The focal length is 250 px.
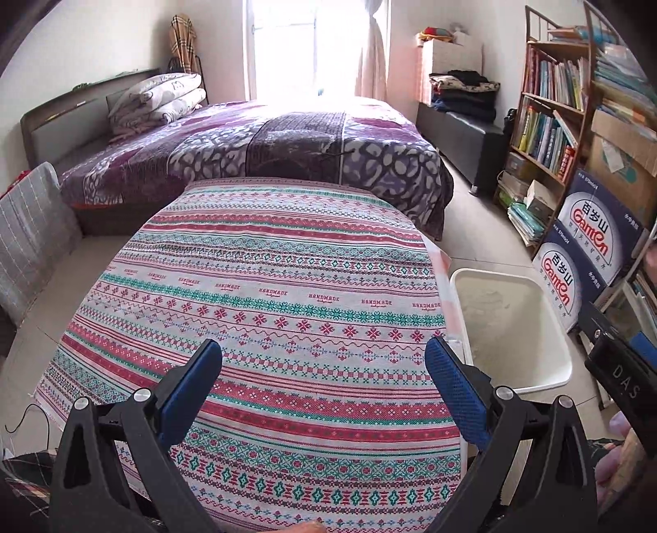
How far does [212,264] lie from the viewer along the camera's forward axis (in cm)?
38.2

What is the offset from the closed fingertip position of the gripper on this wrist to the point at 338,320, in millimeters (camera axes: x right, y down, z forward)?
(19, 26, 183)

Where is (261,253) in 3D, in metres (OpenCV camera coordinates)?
(-0.101, -0.030, 0.402)

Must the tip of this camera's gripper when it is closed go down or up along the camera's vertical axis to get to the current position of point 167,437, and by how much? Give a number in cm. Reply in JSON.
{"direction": "down", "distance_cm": 1.7}

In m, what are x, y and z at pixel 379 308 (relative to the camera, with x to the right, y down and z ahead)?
(0.073, 0.048, 0.325)

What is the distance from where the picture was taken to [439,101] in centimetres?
139.7

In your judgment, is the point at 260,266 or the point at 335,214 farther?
the point at 335,214

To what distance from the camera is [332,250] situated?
1.342ft

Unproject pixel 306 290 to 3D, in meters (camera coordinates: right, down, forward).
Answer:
(-0.024, 0.026, 0.347)

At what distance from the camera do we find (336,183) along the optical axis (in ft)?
2.064

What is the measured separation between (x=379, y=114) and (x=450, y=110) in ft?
2.887

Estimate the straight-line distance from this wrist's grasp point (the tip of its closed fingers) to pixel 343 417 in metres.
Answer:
0.148

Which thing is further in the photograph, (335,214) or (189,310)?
(335,214)

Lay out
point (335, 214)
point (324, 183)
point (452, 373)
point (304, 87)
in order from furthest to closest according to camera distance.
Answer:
point (304, 87), point (324, 183), point (335, 214), point (452, 373)

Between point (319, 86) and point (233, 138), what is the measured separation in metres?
2.127

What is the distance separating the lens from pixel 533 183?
784 mm

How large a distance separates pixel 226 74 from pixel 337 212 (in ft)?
8.762

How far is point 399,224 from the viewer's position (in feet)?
1.597

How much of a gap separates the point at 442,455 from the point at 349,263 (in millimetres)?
295

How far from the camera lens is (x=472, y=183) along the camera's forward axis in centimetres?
115.6

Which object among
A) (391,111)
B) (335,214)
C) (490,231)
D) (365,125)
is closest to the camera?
(335,214)

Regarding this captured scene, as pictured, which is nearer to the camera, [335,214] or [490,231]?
[335,214]

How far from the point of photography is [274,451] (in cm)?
19.6

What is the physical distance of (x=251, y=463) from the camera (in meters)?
0.184

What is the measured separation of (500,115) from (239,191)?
187.3 centimetres

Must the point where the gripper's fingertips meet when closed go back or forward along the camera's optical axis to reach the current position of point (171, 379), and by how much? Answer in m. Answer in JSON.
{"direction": "back", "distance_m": 0.057}

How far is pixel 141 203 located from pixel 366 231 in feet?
2.675
